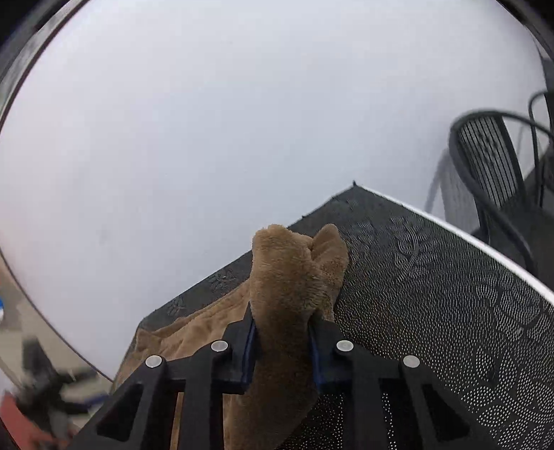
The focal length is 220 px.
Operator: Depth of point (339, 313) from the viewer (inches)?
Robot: 7.4 inches
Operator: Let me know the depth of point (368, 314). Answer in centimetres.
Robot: 16.9 centimetres
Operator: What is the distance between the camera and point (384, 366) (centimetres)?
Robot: 5.8 centimetres
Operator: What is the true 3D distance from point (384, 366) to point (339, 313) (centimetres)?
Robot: 13.6 centimetres
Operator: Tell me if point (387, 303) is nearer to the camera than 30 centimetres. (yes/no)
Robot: Yes
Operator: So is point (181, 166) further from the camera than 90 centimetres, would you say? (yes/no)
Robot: No
